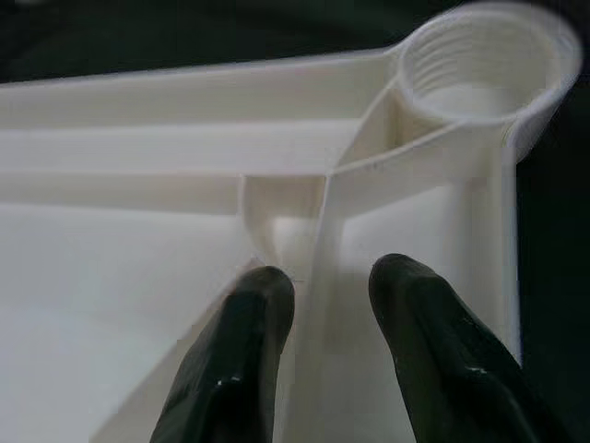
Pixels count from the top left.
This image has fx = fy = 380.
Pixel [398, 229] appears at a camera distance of 0.138 metres.
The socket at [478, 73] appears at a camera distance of 0.138 metres.
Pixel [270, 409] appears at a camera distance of 0.071 metres.
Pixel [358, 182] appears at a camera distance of 0.136 metres.
